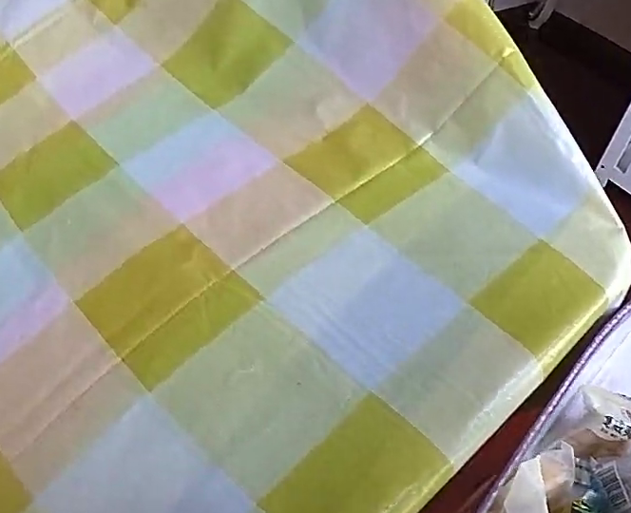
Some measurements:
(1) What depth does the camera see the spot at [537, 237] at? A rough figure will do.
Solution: The depth is 10 inches.
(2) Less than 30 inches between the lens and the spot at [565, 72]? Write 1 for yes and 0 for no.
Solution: 0
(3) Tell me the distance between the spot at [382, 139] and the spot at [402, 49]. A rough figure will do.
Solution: roughly 2 inches
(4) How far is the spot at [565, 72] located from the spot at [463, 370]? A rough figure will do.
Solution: Just about 65 inches.
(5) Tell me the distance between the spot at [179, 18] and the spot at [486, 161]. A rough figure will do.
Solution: I'd say 8 inches.
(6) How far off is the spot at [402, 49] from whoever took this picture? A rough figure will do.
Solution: I'd say 11 inches.
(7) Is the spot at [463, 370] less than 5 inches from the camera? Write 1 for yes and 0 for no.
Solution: 0
